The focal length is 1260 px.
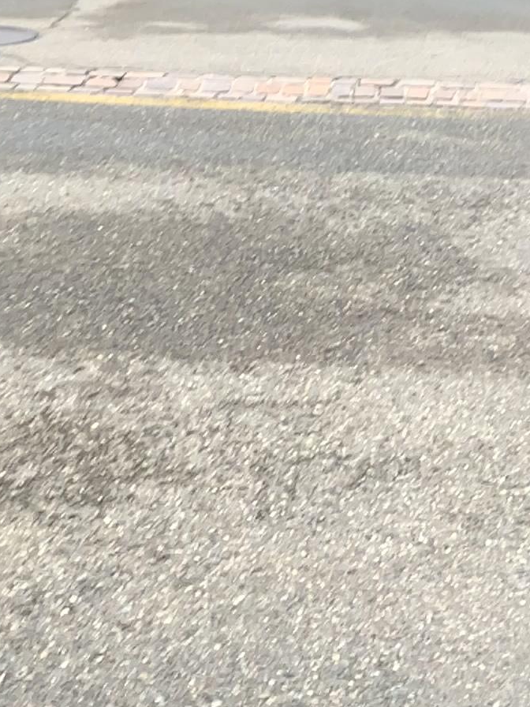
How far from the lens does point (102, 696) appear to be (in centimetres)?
235

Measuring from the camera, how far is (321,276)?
4.12 metres

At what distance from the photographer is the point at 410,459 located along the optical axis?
305 centimetres

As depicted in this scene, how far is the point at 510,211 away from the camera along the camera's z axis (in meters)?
4.62

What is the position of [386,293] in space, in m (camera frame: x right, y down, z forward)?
(0.39, -0.19, 3.99)

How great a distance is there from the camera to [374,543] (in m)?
2.74

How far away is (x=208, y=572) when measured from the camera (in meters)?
2.67

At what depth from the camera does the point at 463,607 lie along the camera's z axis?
8.32ft

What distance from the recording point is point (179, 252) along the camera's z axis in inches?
170

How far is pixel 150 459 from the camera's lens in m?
3.09
